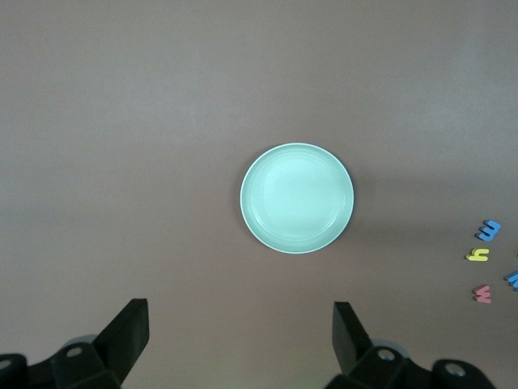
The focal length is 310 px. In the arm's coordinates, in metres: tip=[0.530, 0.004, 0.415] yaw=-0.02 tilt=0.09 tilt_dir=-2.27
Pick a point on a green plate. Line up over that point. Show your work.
Green plate: pixel (297, 198)
Where the gripper would land: (268, 195)
Gap right in the image: about 0.052 m
Gap up in the image: about -0.006 m
Image right, in the arm's axes = (cos(yaw), sin(yaw)) = (cos(-0.02), sin(-0.02)) = (1.000, -0.020)
Image up, in the arm's axes = (-sin(yaw), cos(yaw)) = (0.020, 1.000)
Move = gap right * image right + gap up * image up = 0.052 * (1.000, -0.020) + (-0.006) * (0.020, 1.000) = (0.052, -0.007) m
Goal = tip + move = (0.530, 0.004) + (0.052, -0.007) = (0.582, -0.003) m
Distance to move = sqrt(0.052^2 + (-0.007)^2) = 0.052 m
Lined up before the move (within 0.02 m)? 0.052 >= 0.02, so no
